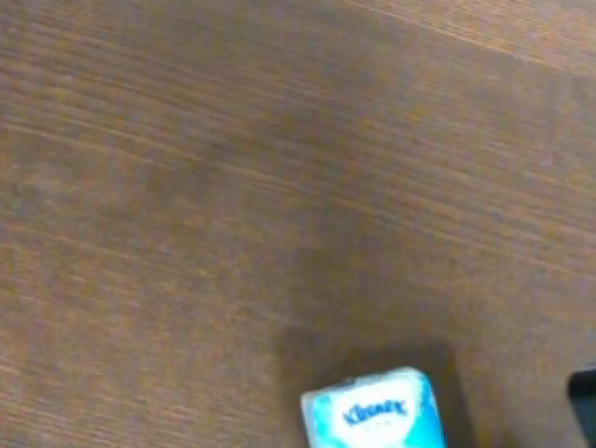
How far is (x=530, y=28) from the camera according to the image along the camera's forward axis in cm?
36.1

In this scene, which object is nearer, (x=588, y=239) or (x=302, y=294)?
(x=302, y=294)

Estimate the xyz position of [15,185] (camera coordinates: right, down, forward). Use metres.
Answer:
(-0.129, -0.018, 0.306)

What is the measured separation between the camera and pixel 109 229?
12.12 inches

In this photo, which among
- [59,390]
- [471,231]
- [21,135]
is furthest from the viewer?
[471,231]

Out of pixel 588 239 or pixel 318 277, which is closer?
pixel 318 277

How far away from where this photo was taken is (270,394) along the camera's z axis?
303 millimetres

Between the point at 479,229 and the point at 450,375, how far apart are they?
0.237 ft

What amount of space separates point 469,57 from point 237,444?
22.3 cm

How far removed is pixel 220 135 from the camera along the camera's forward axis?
1.065 ft

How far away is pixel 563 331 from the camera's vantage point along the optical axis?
1.079 ft

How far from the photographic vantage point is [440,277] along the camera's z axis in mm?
326

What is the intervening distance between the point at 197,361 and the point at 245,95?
0.128 meters

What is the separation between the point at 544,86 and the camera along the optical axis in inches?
13.97

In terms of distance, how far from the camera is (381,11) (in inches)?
13.80

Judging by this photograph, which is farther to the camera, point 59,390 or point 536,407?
point 536,407

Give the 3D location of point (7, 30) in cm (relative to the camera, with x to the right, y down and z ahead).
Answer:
(-13.9, -9.2, 32.0)

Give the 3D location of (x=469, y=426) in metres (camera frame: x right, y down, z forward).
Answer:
(0.079, 0.093, 0.313)

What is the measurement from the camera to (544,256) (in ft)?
1.101

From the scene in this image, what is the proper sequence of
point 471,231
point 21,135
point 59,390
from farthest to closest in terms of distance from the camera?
point 471,231, point 21,135, point 59,390

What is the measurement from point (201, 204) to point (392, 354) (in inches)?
4.42

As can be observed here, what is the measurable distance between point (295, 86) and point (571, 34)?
15.4 centimetres

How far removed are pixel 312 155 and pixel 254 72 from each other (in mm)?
51
